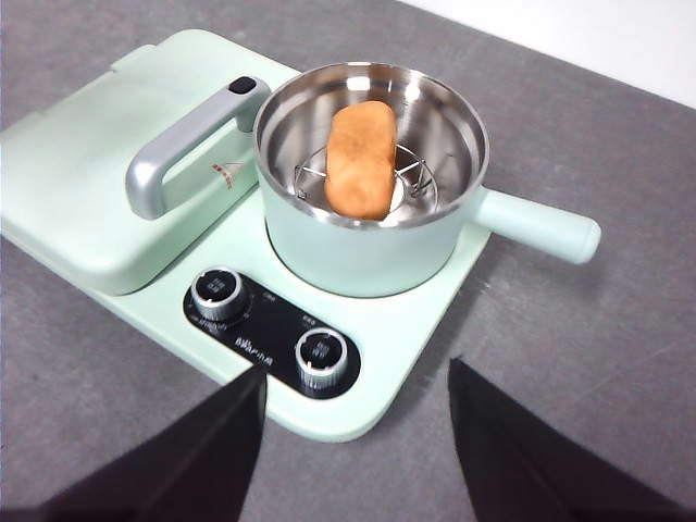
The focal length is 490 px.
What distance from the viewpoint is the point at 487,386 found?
10.5 centimetres

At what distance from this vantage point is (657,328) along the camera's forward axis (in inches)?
16.52

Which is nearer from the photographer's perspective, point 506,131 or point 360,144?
point 360,144

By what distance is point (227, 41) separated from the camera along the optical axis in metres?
0.472

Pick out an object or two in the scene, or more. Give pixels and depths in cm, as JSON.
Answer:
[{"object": "orange-brown potato", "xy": [361, 160], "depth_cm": 32.0}, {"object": "small mint-green steamer", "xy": [364, 256], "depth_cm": 31.1}]

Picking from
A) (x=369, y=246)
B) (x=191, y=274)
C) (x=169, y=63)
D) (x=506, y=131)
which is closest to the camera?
(x=369, y=246)

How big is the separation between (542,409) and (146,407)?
0.960ft

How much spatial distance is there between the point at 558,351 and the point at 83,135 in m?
0.416

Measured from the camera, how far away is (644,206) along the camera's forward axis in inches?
19.80

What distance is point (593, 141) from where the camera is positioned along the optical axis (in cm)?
55.7

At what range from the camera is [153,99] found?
414mm

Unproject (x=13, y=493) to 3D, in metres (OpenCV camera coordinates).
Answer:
(-0.224, 0.153, 0.318)

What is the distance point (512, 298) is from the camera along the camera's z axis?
43.0cm

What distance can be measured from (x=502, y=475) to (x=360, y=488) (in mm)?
273

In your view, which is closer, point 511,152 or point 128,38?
point 511,152

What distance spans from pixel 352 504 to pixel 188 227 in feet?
0.730

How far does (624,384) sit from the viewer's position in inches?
15.27

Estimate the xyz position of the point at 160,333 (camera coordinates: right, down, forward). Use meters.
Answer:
(-0.132, 0.050, 0.330)
